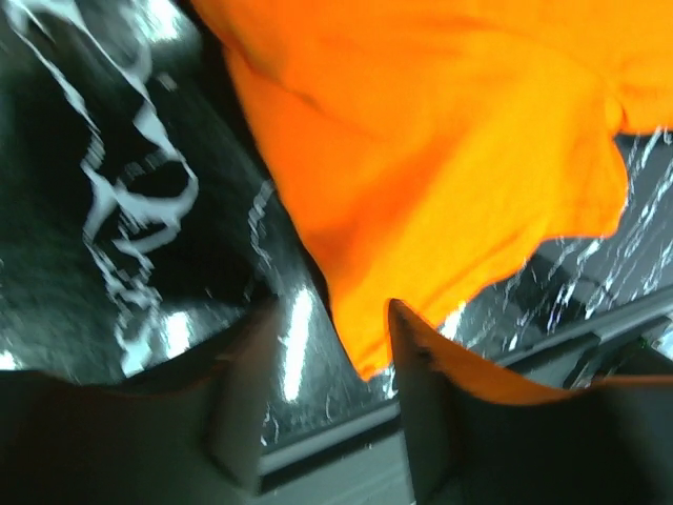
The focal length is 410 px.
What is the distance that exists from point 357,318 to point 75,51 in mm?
129

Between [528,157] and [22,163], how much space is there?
6.75 inches

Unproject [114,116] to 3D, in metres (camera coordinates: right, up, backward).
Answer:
(-0.053, 0.033, -0.095)

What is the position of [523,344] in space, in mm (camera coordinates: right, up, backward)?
(139, -66, -306)

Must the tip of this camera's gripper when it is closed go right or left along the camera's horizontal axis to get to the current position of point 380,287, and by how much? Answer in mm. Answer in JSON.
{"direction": "right", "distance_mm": 19}

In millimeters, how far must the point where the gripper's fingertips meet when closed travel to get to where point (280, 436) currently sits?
89

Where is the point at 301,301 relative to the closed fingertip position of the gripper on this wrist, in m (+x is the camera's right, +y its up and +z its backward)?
(-0.012, 0.002, -0.010)

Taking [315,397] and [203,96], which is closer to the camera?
[203,96]

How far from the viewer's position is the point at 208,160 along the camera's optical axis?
112mm

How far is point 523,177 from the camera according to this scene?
6.98 inches

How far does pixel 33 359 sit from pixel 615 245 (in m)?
0.35

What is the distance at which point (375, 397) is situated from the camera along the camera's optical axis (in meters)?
0.23

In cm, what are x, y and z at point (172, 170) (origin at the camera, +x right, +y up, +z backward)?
(-4.4, 2.3, -10.9)

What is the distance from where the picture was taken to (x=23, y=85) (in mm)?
84

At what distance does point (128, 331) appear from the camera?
0.416ft

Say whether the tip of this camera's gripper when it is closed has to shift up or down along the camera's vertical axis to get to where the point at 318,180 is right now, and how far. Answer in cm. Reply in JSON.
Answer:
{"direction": "up", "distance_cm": 4.2}

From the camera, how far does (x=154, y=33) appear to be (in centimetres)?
9.1

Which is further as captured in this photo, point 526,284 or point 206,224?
point 526,284

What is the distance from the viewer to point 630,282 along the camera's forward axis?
36.5 cm

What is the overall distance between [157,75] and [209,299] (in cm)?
7.0

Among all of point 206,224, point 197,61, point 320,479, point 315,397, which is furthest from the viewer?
point 320,479

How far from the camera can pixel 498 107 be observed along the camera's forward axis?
0.14 m

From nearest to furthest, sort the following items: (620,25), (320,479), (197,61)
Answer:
1. (197,61)
2. (620,25)
3. (320,479)

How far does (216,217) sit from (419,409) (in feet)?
0.26

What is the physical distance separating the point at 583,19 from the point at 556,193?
0.08 m

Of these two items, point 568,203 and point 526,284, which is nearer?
point 568,203

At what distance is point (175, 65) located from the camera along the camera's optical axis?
96 mm
